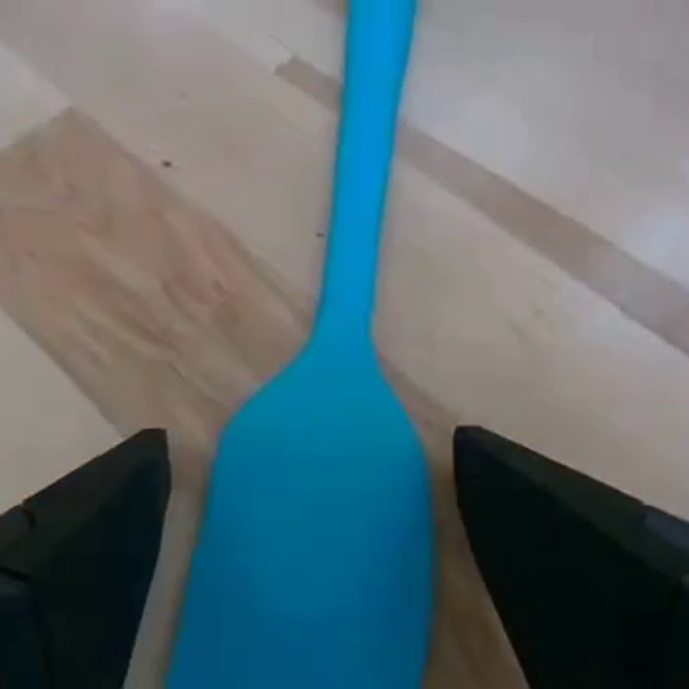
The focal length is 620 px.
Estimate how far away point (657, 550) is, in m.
0.064
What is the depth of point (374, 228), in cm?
13.0
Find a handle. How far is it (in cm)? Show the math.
Location: (387, 50)
Edge pixels: (336, 165), (389, 170)
Apparent size = sqrt((389 - 336)^2 + (170 - 165)^2) = 53 px
Actual size: about 1.2 cm
Depth = focal length * actual size / apparent size = 620 * 1.2 / 53 = 14.0 cm
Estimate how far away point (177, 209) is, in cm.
13.9
